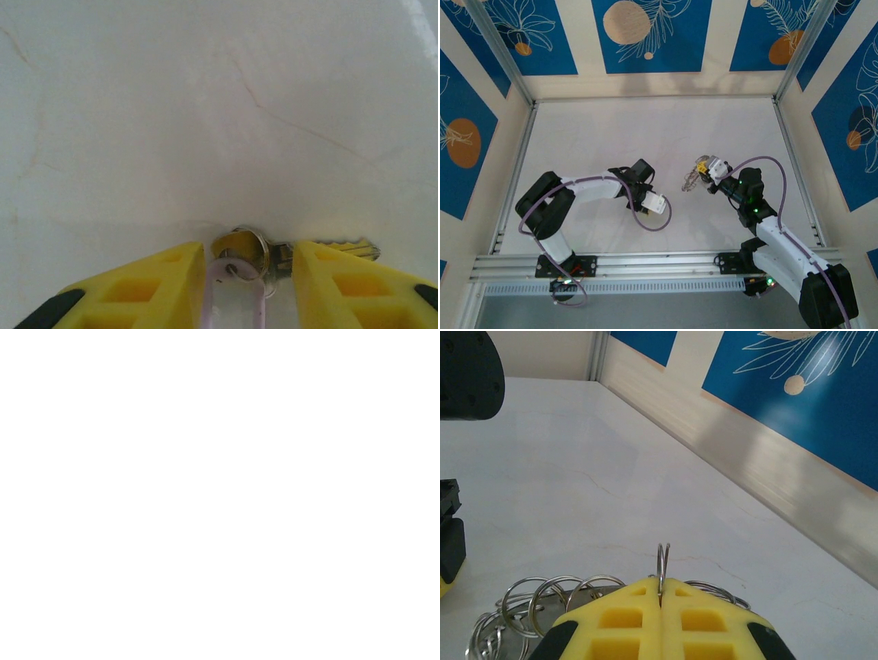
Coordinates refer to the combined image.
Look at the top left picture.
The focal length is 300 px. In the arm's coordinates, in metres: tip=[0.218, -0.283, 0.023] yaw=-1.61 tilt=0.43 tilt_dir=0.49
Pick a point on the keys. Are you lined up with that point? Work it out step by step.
Keys: at (242, 251)
Going straight down, the gripper lands at: (251, 251)
Offset right in the image ≈ -0.003 m
Offset up in the image ≈ -0.001 m
Image right, in the arm's axes = (cos(yaw), sin(yaw)) = (cos(-1.61), sin(-1.61)) = (-0.039, -0.999)
Image up, in the arm's axes = (-sin(yaw), cos(yaw)) = (0.999, -0.039)
Move = offset right * image right + offset up * image up = -0.003 * (-0.039, -0.999) + (-0.001) * (0.999, -0.039) = (-0.001, 0.003) m
Goal = tip + move = (0.218, -0.283) + (-0.001, 0.003) = (0.217, -0.280) m
Length of the move = sqrt((-0.001)^2 + 0.003^2) = 0.003 m
Lined up (within 0.02 m)? 0.003 < 0.02, so yes
